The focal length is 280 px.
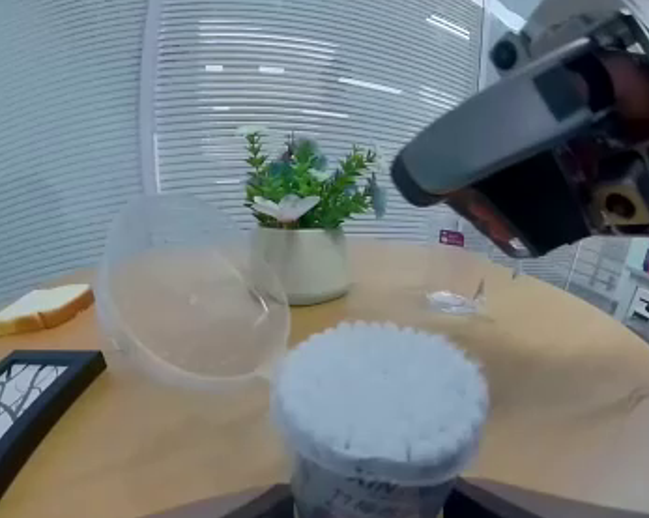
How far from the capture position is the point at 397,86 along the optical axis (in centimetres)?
91.4

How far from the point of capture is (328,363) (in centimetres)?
7.7

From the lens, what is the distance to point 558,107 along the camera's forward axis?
0.08m

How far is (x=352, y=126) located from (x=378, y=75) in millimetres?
197

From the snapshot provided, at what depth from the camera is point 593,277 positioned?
1260mm

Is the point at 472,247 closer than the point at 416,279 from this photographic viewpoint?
Yes

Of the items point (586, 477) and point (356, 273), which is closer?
point (586, 477)

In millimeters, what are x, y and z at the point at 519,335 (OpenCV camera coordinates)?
(193, 68, 233)

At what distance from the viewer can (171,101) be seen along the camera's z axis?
0.75 m

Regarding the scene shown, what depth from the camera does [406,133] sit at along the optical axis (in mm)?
960

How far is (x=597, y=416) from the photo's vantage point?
116 millimetres

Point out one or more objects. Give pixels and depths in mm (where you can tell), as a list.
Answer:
- clear domed lid (189, 305)
- table (556, 389): 148 mm

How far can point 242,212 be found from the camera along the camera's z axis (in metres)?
0.88

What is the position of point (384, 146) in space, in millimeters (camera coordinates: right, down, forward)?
(192, -385, 952)

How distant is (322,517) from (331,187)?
0.28 meters

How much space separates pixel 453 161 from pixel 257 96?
0.88m

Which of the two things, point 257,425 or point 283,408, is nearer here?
point 283,408

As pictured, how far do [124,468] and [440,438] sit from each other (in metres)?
0.15
